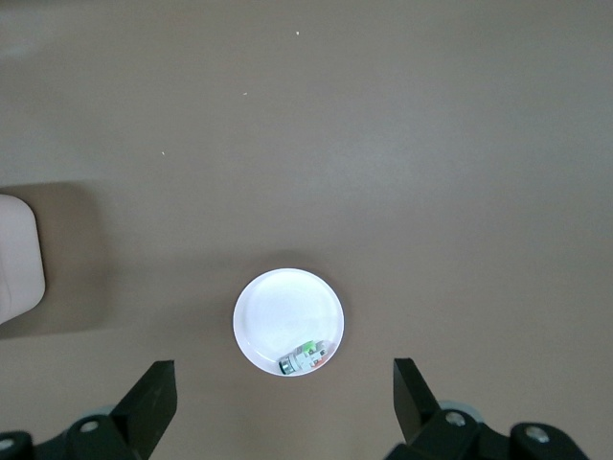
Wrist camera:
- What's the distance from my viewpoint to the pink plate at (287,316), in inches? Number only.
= 24.8
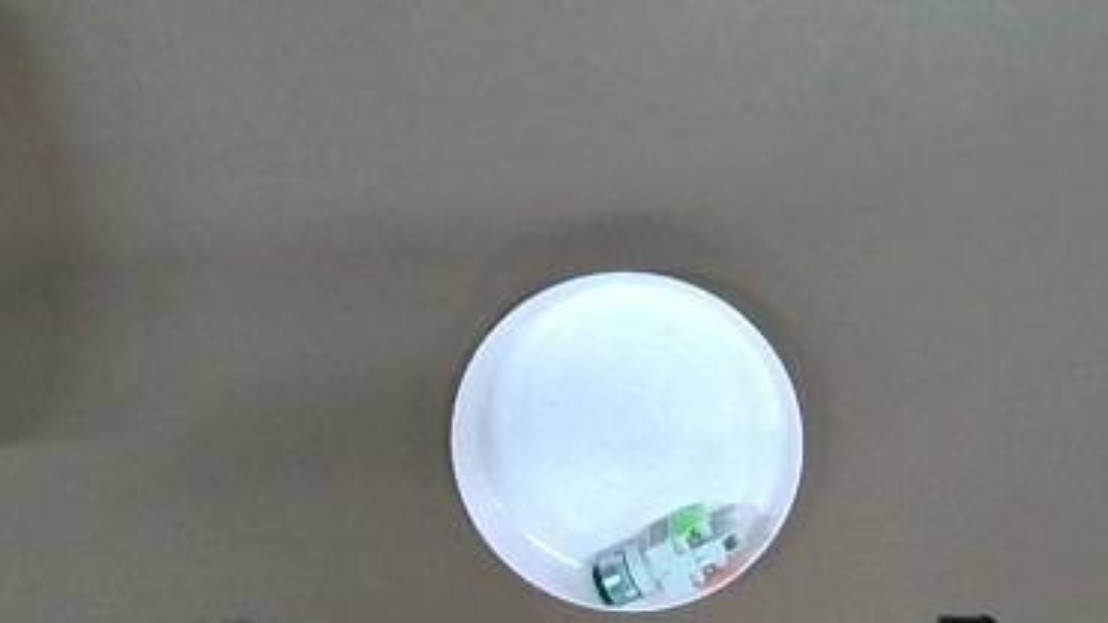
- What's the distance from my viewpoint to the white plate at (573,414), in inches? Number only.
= 24.5
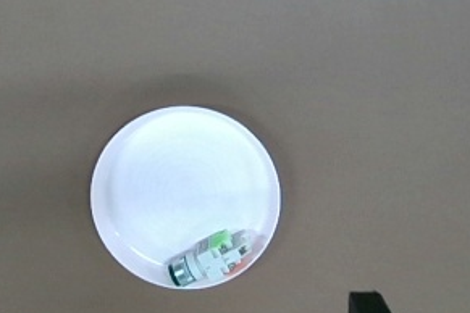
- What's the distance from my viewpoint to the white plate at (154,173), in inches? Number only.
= 24.4
